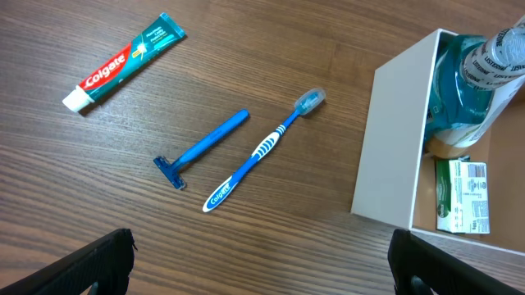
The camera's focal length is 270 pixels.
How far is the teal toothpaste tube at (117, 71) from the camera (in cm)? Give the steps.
True size ≈ 14.2 cm
Edge pixels: (73, 110), (175, 23)
Apparent size = √((175 - 73)² + (110 - 23)²) = 134 px
Depth = focal length · true size / apparent size = 270 · 14.2 / 134 = 28.6 cm
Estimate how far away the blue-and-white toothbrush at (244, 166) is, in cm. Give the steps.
True size ≈ 18.6 cm
Edge pixels: (203, 208), (321, 89)
Apparent size = √((321 - 203)² + (208 - 89)²) = 168 px
Depth = focal length · true size / apparent size = 270 · 18.6 / 168 = 29.9 cm
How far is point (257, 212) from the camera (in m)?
0.298
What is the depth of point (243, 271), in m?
0.290
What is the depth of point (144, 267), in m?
0.274
